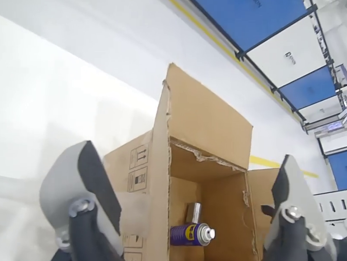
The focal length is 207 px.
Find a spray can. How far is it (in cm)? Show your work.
Position in the image: (188, 234)
Endpoints: (193, 223), (193, 246)
Span in the image = 246 − 223 = 23 px
Real span ≈ 4.6 cm
Depth = focal length × real span ÷ span in the image = 207 × 4.6 ÷ 23 = 41.4 cm
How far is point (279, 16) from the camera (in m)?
2.46
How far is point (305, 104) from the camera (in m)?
4.61
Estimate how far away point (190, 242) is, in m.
0.43
